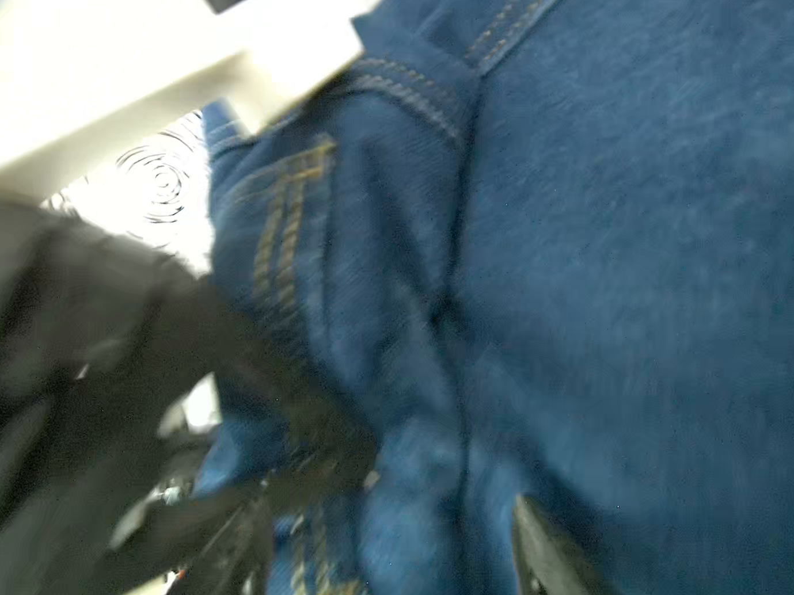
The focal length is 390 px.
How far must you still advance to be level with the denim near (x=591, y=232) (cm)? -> The approach-axis offset between the TCP and the denim near (x=591, y=232) is 2.6 centimeters.
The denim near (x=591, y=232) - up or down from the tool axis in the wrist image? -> Judging by the wrist camera, the tool tip reaches alignment with the denim near (x=591, y=232) by moving up.
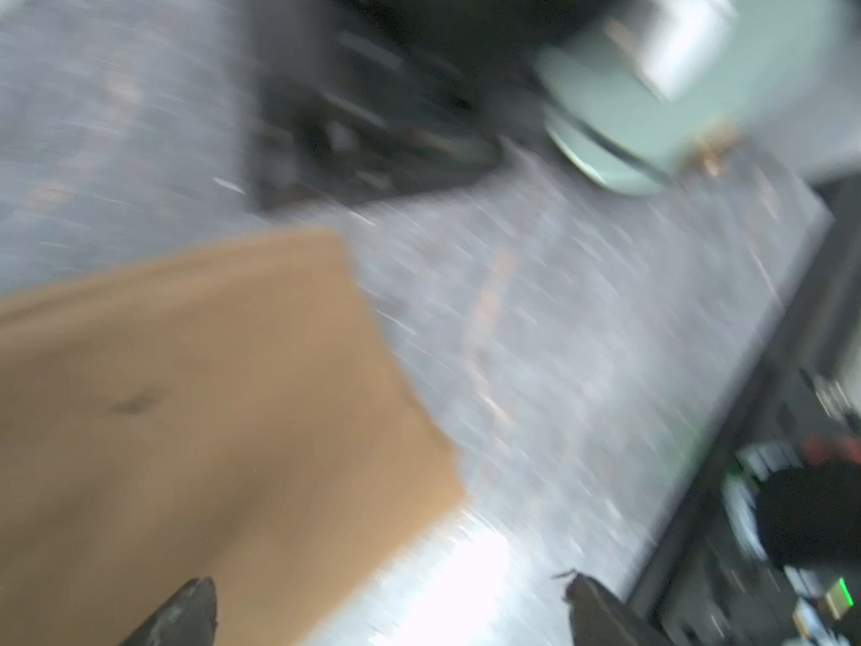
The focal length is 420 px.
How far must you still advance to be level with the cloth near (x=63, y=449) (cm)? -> The approach-axis offset between the TCP and the cloth near (x=63, y=449) is 9.8 centimeters.
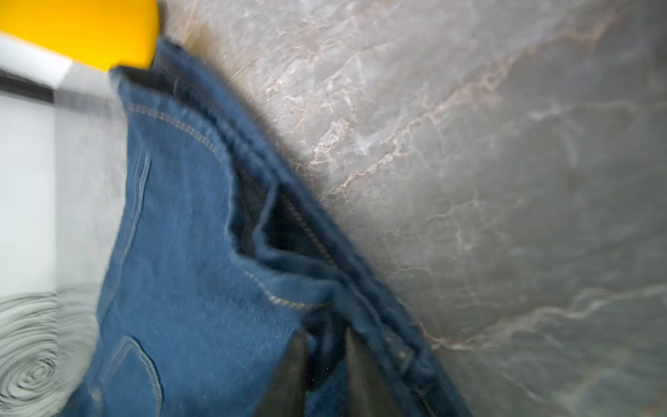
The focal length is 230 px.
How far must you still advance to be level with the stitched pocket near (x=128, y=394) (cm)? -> The approach-axis offset between the TCP and the stitched pocket near (x=128, y=394) is 4.9 centimeters.
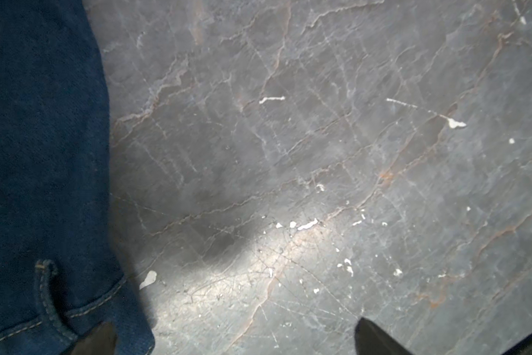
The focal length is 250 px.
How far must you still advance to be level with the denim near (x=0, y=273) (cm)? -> The approach-axis offset between the TCP and the denim near (x=0, y=273) is 2.2 centimeters.
